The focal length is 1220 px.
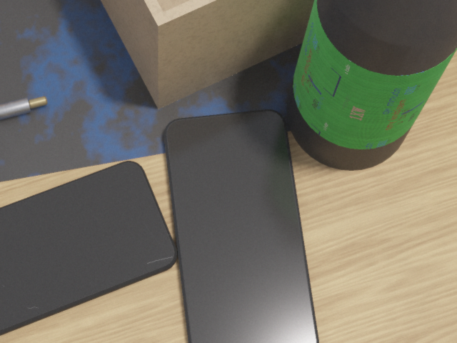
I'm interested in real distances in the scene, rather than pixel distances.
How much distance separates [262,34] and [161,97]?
7.0 centimetres

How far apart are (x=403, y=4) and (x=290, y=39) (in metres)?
0.206

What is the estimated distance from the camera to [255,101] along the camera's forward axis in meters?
0.741

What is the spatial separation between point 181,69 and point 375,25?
17.2 cm

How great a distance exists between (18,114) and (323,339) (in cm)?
22.4

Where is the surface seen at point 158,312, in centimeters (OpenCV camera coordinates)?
(-4.0, 8.1, 69.8)

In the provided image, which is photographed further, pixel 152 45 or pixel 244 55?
pixel 244 55

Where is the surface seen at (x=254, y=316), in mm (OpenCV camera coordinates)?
(15, 83, 692)

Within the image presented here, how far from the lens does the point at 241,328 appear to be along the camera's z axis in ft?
2.262

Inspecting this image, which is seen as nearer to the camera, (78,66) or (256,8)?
(256,8)

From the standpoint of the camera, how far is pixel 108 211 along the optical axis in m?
0.706

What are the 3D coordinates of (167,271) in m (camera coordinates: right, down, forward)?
(-0.035, 0.058, 0.706)

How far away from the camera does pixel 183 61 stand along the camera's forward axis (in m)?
0.683

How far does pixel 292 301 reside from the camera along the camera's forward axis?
69.6 cm

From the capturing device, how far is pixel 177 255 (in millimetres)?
709

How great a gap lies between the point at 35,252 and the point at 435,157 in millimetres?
246

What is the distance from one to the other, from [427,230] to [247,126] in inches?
4.86

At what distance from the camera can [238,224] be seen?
708mm

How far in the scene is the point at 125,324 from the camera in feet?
2.280

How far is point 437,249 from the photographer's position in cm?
71.9
